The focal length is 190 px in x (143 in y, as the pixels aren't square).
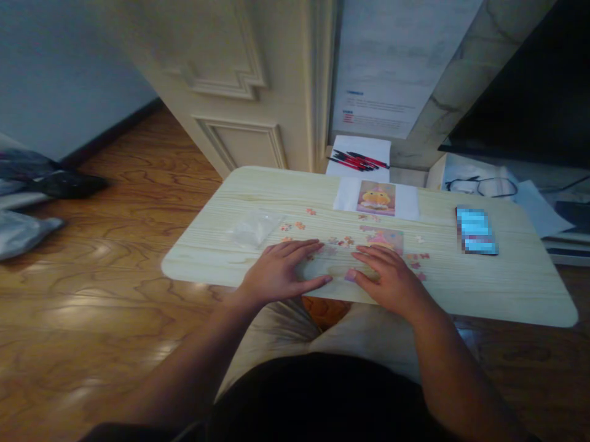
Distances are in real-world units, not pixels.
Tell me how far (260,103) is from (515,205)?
890mm

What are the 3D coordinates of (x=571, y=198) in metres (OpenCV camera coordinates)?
(1.068, -0.117, 0.536)

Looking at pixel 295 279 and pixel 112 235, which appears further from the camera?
pixel 112 235

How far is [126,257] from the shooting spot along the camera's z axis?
1215 mm

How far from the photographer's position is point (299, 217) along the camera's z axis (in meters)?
0.449

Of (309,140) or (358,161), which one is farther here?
(309,140)

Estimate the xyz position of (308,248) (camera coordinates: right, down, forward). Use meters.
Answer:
(0.026, 0.065, 0.346)

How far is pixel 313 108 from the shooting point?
0.650m

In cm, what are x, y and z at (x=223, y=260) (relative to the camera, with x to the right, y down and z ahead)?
(-12.7, 9.9, 40.4)

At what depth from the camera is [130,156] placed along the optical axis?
5.387ft

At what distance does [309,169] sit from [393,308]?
843mm

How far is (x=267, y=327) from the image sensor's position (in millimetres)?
463

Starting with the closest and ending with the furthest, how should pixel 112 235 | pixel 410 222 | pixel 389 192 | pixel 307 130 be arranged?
pixel 410 222 → pixel 389 192 → pixel 307 130 → pixel 112 235

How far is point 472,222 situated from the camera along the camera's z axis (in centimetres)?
38.4

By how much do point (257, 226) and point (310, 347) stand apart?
0.360 m

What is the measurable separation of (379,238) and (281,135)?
0.694 m

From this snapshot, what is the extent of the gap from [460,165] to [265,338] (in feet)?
3.337

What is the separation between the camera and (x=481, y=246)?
13.20 inches

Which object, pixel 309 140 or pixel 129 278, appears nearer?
pixel 309 140

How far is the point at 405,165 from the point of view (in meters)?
0.819

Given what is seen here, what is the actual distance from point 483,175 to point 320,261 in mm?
837

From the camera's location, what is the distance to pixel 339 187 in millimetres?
494

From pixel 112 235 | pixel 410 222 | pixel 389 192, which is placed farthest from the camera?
pixel 112 235
